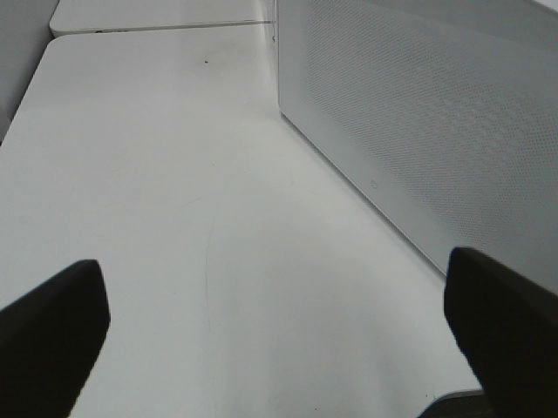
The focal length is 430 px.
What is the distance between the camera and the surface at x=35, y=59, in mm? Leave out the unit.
654

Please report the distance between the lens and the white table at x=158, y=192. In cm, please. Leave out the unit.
47.1

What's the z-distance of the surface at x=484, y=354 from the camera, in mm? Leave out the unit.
105

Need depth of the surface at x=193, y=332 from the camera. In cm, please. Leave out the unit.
36.7

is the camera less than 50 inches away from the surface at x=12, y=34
Yes

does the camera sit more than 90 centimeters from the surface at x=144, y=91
No

